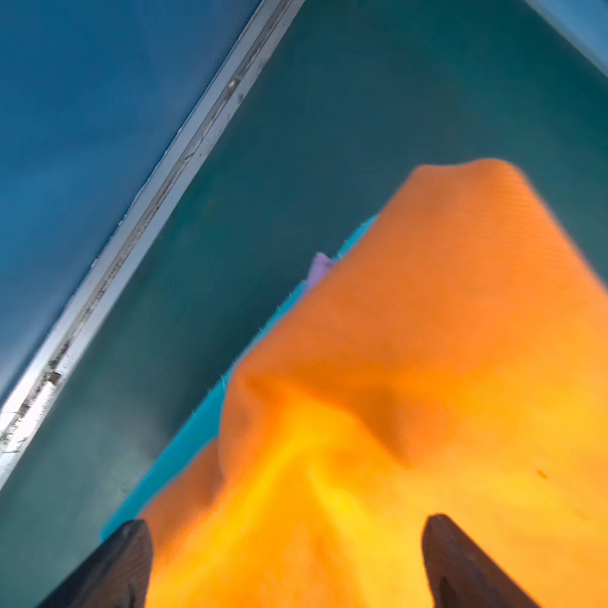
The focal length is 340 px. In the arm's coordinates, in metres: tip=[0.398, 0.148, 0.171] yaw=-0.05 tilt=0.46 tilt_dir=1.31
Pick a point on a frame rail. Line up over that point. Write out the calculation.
Frame rail: pixel (102, 294)
Going straight down, the gripper lands at: (269, 377)
Gap right in the image ≈ -0.121 m
Gap up in the image ≈ 0.060 m
Image right, in the arm's axes = (cos(yaw), sin(yaw)) = (cos(-0.05), sin(-0.05)) = (0.999, -0.050)
Image up, in the arm's axes = (-sin(yaw), cos(yaw)) = (0.050, 0.999)
Move = gap right × image right + gap up × image up = -0.121 × (0.999, -0.050) + 0.060 × (0.050, 0.999) = (-0.118, 0.066) m
New position = tip + move = (0.398, 0.148) + (-0.118, 0.066) = (0.280, 0.214) m
Distance to move = √((-0.118)² + 0.066²) = 0.135 m
Lined up already (within 0.02 m)? 0.135 ≥ 0.02, so no
